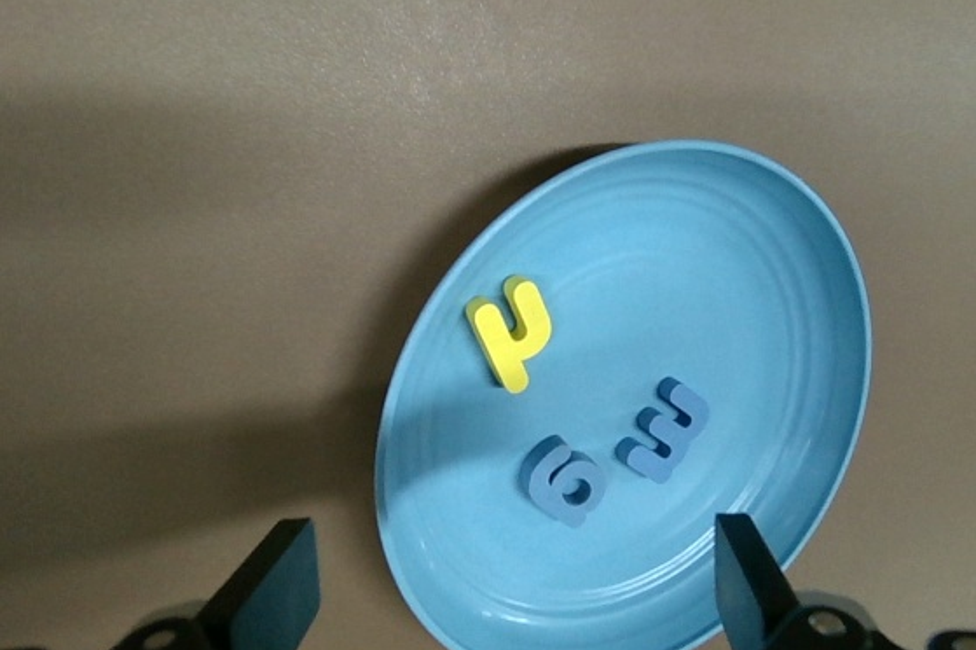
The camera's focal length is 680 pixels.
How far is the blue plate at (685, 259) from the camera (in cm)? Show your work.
Actual size ~ 19.2 cm
Edge pixels: (418, 615), (825, 207)
Apparent size = sqrt((825 - 418)**2 + (615 - 207)**2) = 576 px
Depth = focal length * actual size / apparent size = 680 * 19.2 / 576 = 22.7 cm
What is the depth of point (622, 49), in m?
0.222
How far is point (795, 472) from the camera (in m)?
0.285
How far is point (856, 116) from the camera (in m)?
0.273
